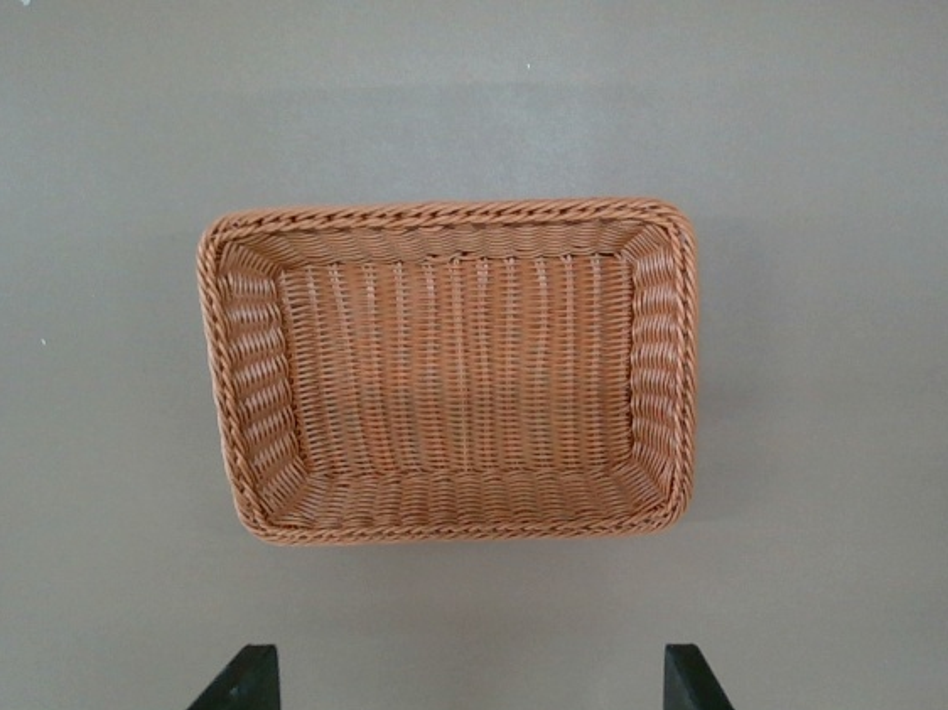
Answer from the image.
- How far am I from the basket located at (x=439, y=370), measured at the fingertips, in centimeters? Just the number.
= 36.9
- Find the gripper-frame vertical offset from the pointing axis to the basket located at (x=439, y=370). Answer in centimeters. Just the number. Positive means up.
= 6.4
